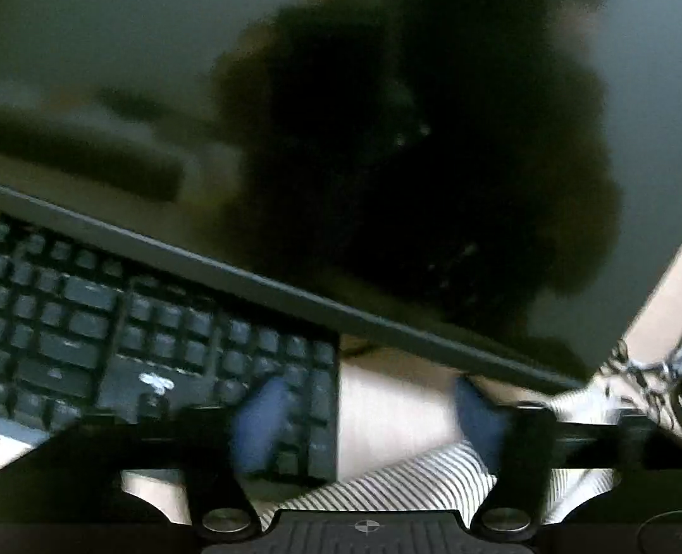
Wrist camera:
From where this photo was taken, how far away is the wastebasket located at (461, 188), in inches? I don't see the wastebasket anywhere in the frame.
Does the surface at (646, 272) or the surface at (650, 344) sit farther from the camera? The surface at (650, 344), I'd say.
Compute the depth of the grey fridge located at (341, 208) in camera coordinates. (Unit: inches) This photo doesn't show any grey fridge.
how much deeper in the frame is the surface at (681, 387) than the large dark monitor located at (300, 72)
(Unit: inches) Roughly 12.9 inches.
